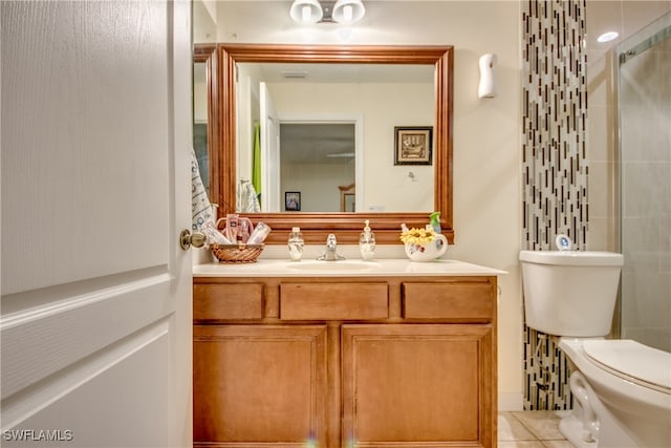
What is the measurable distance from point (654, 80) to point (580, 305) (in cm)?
124

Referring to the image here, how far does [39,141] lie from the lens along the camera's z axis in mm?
496

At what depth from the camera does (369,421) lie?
1.26 meters

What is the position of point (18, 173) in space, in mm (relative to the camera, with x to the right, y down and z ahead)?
(-437, -69, 467)

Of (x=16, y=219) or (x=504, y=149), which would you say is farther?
(x=504, y=149)

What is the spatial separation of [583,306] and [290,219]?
57.4 inches

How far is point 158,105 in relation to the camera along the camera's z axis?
2.69ft

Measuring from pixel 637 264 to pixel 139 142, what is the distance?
2287 millimetres

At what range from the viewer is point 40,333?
50cm

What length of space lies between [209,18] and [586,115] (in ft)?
6.58

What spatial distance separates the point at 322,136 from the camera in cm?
178

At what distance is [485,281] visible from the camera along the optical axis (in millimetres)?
1282

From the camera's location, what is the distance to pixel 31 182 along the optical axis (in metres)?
0.48

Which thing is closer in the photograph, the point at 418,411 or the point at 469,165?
the point at 418,411

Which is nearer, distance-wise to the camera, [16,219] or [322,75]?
[16,219]

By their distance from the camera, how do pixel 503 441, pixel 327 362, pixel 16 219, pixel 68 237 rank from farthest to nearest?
pixel 503 441
pixel 327 362
pixel 68 237
pixel 16 219

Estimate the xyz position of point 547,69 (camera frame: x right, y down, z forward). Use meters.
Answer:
(1.12, -0.81, 1.79)

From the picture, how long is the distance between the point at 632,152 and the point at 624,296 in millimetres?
751

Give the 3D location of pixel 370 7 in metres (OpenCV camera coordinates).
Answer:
(0.19, -1.14, 1.79)

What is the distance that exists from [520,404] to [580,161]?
132 cm

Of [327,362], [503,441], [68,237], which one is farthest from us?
[503,441]

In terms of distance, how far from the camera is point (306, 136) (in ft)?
5.84

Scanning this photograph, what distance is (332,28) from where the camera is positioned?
5.87ft
